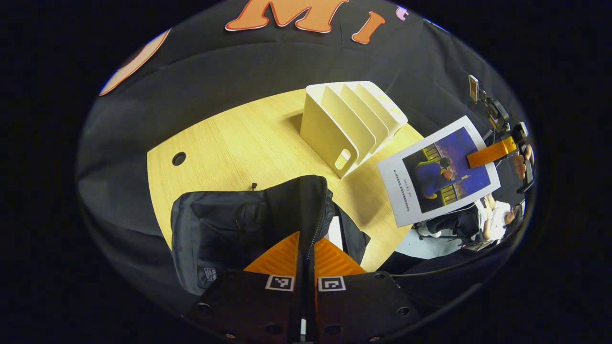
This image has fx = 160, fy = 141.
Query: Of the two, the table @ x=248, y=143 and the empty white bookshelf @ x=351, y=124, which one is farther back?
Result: It would be the table.
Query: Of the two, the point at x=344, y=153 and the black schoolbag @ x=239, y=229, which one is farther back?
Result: It would be the point at x=344, y=153.
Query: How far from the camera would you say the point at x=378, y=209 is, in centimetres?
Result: Maybe 42.0 centimetres.
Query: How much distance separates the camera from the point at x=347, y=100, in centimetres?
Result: Close to 46.0 centimetres.
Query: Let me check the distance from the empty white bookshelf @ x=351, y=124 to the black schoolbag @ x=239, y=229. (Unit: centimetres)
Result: About 42.6 centimetres.
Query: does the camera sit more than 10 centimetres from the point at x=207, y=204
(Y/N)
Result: Y.
